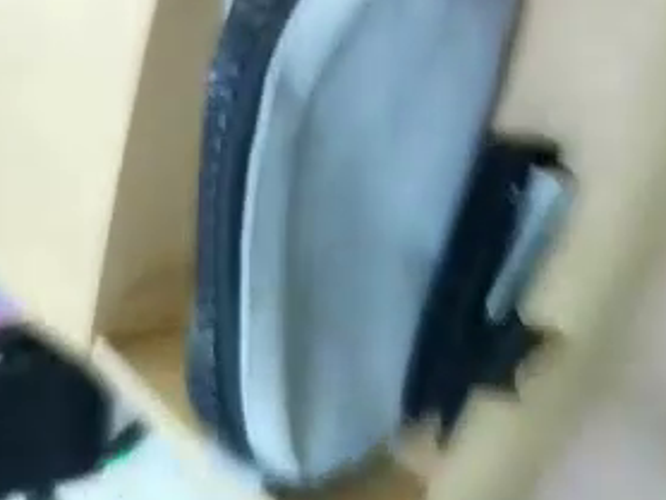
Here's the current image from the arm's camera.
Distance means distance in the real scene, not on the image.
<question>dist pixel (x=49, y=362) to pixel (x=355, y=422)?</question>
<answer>77.1 inches</answer>
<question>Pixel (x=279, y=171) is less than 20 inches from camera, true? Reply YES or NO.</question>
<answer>YES</answer>
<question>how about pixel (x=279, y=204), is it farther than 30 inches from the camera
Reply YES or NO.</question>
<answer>NO</answer>
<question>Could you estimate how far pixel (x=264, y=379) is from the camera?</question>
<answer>11.3 inches</answer>
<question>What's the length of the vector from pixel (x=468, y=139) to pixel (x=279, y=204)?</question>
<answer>3.1 inches</answer>
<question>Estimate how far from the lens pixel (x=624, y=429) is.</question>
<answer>11.9 inches</answer>
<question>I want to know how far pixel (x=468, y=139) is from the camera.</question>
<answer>12.2 inches</answer>
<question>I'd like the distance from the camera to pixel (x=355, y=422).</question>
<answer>12.6 inches</answer>
